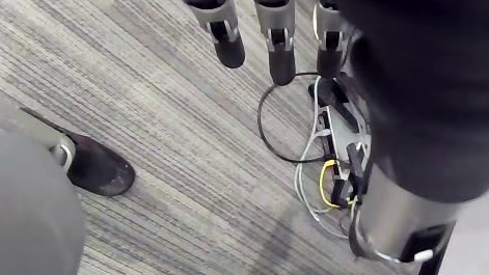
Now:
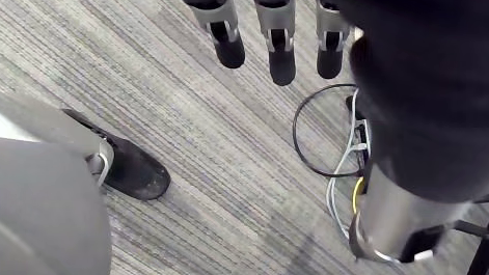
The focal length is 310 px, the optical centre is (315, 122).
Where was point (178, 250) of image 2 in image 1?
[148, 244]
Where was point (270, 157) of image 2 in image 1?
[236, 147]
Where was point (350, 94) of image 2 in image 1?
[312, 82]
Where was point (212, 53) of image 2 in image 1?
[170, 45]
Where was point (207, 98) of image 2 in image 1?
[168, 90]
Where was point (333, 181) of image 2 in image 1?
[300, 166]
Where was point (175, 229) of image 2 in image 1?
[144, 223]
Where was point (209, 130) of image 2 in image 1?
[172, 123]
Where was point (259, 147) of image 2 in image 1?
[225, 138]
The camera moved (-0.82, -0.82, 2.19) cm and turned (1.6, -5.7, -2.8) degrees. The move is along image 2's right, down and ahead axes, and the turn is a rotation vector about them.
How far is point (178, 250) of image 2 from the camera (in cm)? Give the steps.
Same point in image 1: (148, 244)
Lens distortion: small
Without the rotation = (148, 244) rotated by (-1.6, 5.7, 2.8) degrees = (179, 241)
Shift in y = 241 - 250 = -9 px, too small to triangulate
Depth ≈ 51.8 cm
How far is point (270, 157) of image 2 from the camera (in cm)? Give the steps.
Same point in image 1: (236, 147)
Lens distortion: small
Without the rotation = (236, 147) rotated by (-1.6, 5.7, 2.8) degrees = (267, 152)
Shift in y = 152 - 157 = -5 px, too small to triangulate
Depth ≈ 61.0 cm
